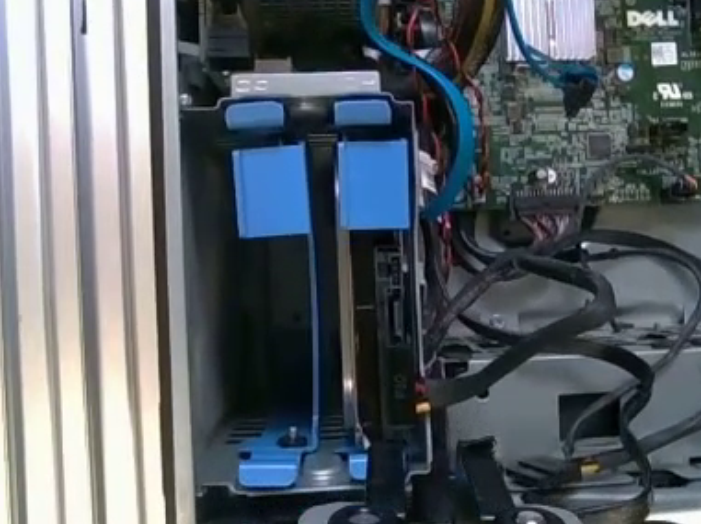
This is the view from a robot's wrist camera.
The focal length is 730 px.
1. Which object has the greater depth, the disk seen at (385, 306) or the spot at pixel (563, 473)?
spot at pixel (563, 473)
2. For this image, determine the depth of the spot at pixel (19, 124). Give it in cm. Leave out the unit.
36.3
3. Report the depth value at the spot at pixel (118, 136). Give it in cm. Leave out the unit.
36.7
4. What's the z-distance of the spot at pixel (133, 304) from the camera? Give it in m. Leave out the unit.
0.365
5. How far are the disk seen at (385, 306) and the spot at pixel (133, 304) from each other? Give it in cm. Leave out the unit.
18.8
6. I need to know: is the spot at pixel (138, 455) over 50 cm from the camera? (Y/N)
N
